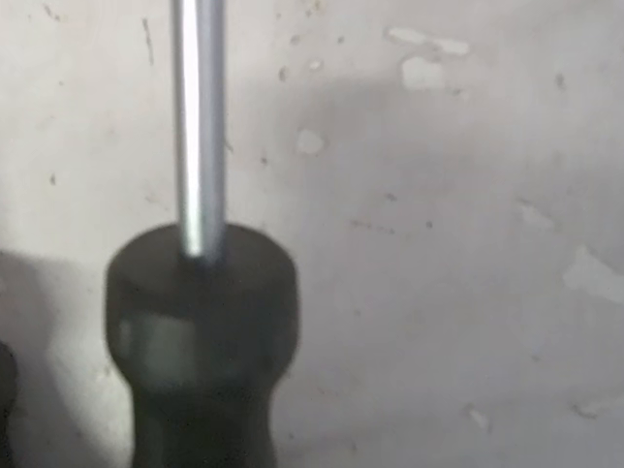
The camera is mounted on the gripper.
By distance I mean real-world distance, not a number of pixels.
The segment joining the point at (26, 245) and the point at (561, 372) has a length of 0.083 m.
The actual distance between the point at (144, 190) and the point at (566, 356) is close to 0.065 m.
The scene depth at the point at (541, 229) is 0.099 m.
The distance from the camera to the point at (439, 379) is 0.102 m.
